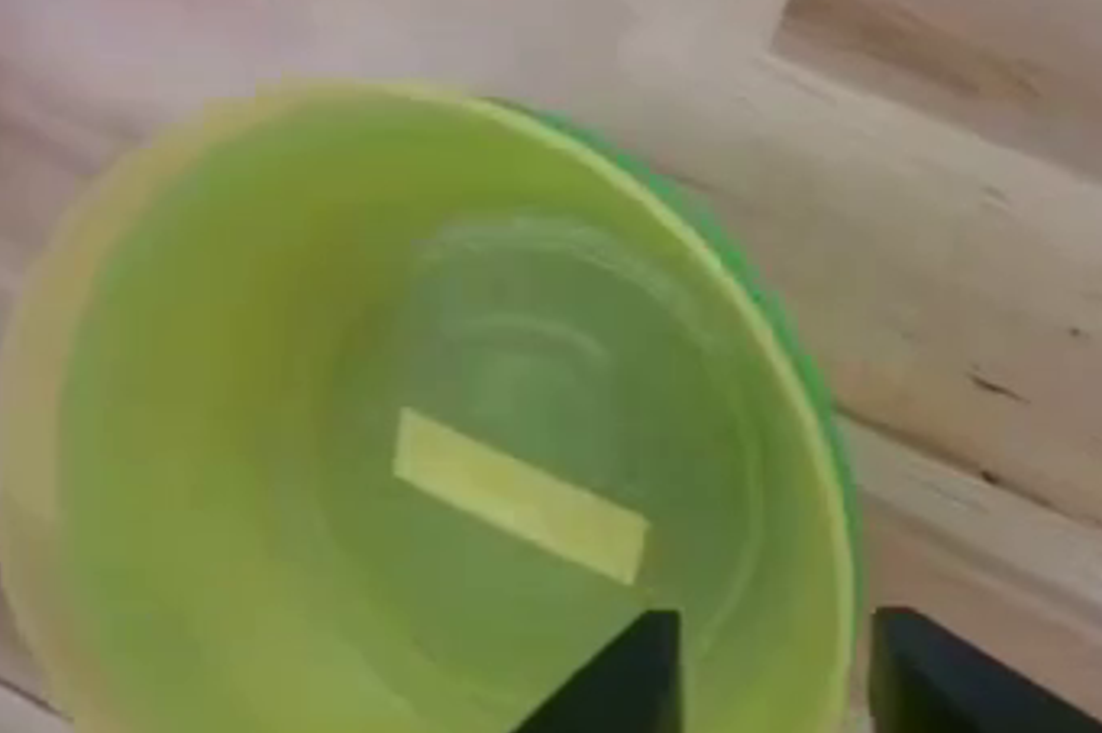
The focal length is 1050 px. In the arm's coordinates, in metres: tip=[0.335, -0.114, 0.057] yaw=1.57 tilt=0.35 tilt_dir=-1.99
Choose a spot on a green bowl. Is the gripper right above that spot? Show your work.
Green bowl: at (421, 427)
Spot straight below the gripper: (880, 504)
Offset right in the image ~ -0.074 m
Offset up in the image ~ 0.011 m
Image right, in the arm's axes = (cos(yaw), sin(yaw)) = (cos(1.57), sin(1.57)) = (0.001, 1.000)
Image up, in the arm's axes = (-sin(yaw), cos(yaw)) = (-1.000, 0.001)
Move = offset right * image right + offset up * image up = -0.074 * (0.001, 1.000) + 0.011 * (-1.000, 0.001) = (-0.011, -0.074) m
New position = tip + move = (0.335, -0.114) + (-0.011, -0.074) = (0.324, -0.188) m
Length of the move = sqrt((-0.011)**2 + (-0.074)**2) = 0.075 m
Lined up (within 0.02 m)? 0.075 >= 0.02, so no
